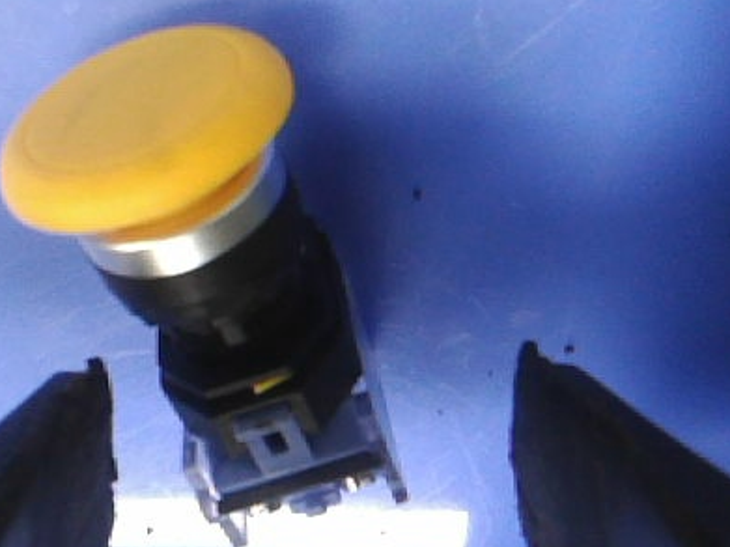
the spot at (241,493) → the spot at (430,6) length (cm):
7.9
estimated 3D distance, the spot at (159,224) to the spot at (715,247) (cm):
9.7
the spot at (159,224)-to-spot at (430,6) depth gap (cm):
3.1
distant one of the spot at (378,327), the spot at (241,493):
spot at (378,327)
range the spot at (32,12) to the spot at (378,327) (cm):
7.8
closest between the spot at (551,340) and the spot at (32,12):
spot at (32,12)
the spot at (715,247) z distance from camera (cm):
15.8
